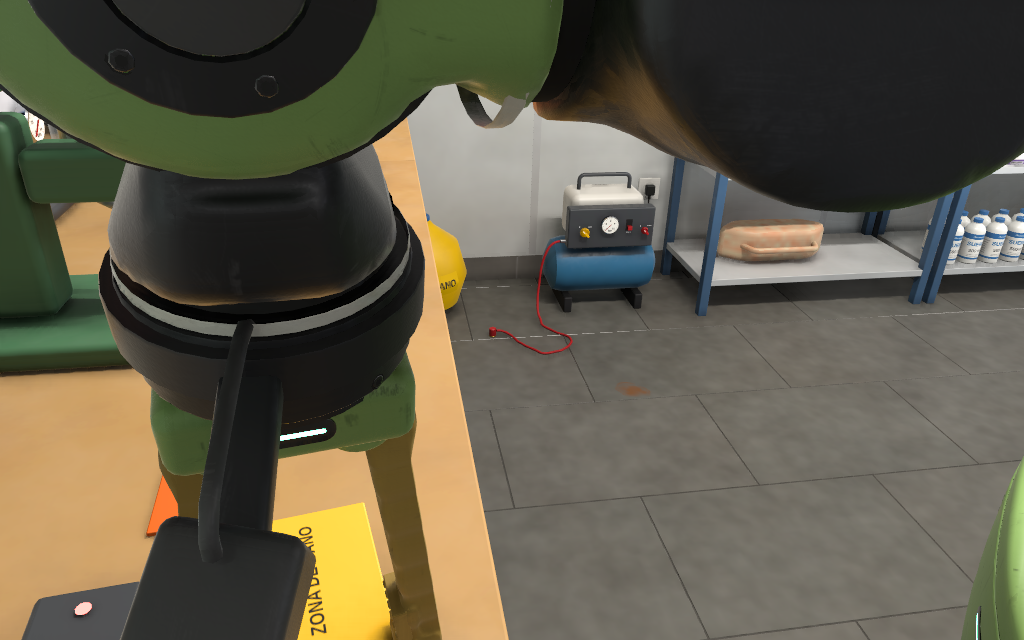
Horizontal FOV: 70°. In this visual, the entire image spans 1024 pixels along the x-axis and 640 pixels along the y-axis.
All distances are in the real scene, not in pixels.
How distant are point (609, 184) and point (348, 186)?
2.537 metres

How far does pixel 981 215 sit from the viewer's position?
280.0 centimetres

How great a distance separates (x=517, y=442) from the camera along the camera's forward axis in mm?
1937

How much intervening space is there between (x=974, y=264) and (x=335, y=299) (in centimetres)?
316.2

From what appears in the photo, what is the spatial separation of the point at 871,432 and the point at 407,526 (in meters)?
2.067

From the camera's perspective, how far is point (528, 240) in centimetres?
282.1

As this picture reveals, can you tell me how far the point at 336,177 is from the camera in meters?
0.124

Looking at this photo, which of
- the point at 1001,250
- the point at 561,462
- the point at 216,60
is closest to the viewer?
the point at 216,60

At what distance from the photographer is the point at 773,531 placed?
166.5 cm

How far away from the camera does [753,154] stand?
0.112 metres

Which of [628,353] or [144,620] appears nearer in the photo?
[144,620]

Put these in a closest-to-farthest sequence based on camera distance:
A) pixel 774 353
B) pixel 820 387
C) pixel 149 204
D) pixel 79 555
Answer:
pixel 149 204
pixel 79 555
pixel 820 387
pixel 774 353

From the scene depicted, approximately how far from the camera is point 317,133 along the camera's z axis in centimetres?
11.0

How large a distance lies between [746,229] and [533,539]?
1.557 m

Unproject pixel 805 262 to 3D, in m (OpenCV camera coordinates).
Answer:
(1.091, -0.214, 2.738)

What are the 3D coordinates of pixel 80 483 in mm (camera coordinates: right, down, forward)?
(-252, 95, 430)

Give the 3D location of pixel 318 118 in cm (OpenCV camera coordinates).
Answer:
(-2.8, -2.9, 10.8)

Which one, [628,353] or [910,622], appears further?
[628,353]

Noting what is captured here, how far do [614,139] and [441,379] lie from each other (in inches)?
90.79

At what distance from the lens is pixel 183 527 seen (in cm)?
11.8

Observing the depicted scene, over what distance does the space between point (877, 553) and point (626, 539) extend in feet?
1.796

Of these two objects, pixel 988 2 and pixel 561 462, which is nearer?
pixel 988 2

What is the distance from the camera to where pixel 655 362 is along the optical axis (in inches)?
91.69
